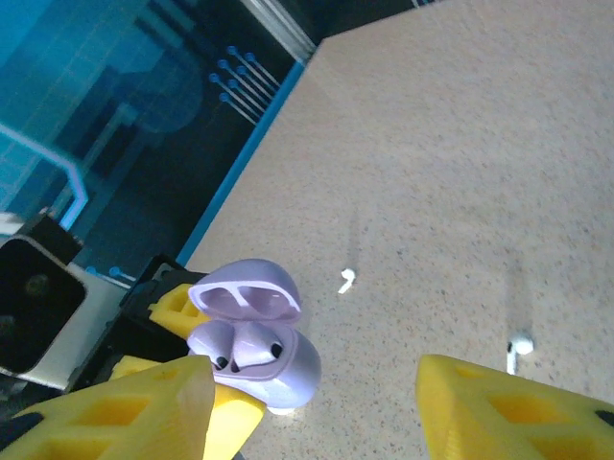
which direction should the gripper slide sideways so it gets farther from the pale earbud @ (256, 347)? right
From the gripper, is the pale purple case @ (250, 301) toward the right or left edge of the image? left
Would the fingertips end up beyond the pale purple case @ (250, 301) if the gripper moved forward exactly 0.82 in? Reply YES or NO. NO.
